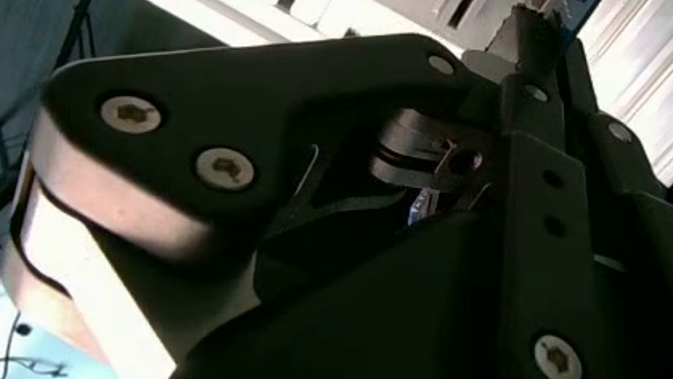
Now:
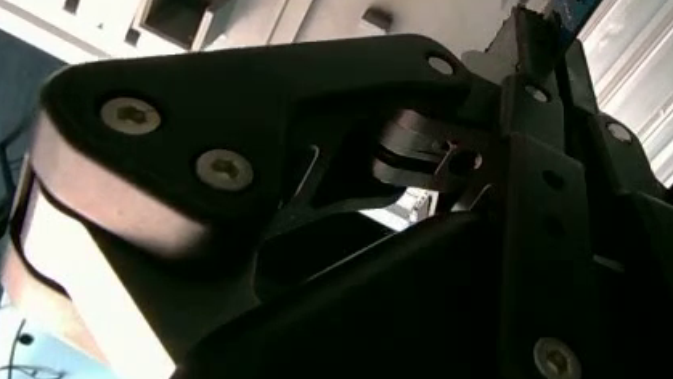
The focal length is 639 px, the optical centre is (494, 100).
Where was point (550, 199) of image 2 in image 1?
on the gripper
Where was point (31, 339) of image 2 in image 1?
[28, 330]
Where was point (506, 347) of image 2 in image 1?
on the gripper
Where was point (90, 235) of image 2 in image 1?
on the gripper
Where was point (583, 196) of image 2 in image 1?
on the gripper
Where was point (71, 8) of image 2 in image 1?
out of view
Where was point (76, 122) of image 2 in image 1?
on the gripper
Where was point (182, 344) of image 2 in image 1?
on the gripper
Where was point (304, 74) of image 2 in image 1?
on the gripper
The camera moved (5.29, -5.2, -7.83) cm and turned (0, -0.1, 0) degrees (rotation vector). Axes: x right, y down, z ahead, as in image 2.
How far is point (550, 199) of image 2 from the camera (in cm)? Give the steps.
In image 1: it moves with the camera, so can't triangulate
Depth by eye ≈ 9.2 cm
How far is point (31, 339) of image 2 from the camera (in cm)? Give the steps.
In image 1: (28, 330)
Lens distortion: too large to triangulate
Depth by eye ≈ 154.7 cm
